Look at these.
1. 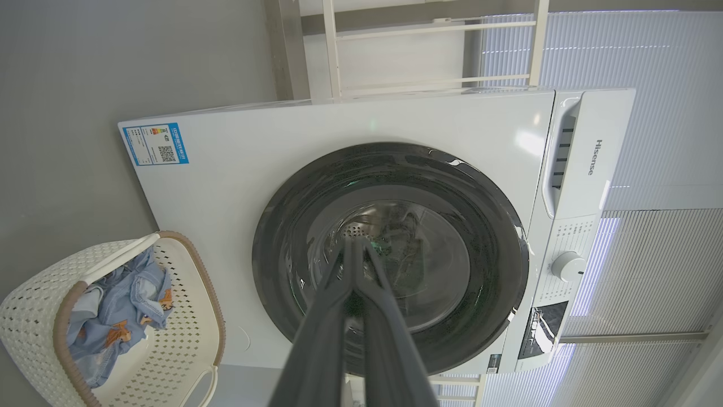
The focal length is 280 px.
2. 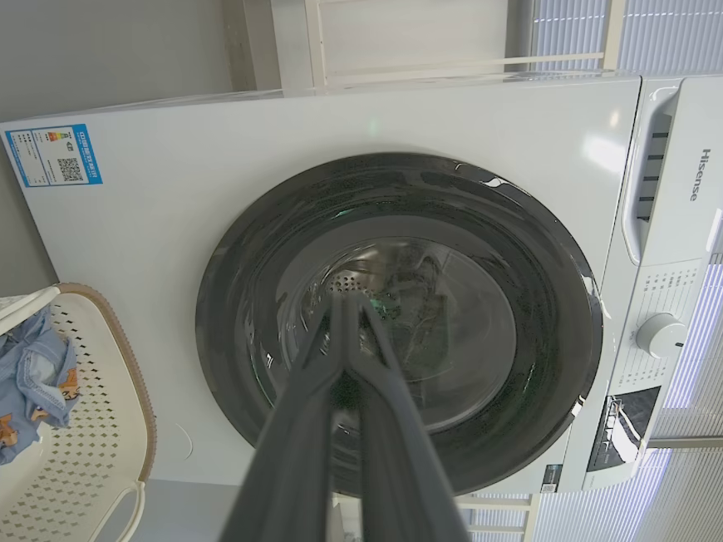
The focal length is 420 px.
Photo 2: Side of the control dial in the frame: right.
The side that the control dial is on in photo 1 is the right.
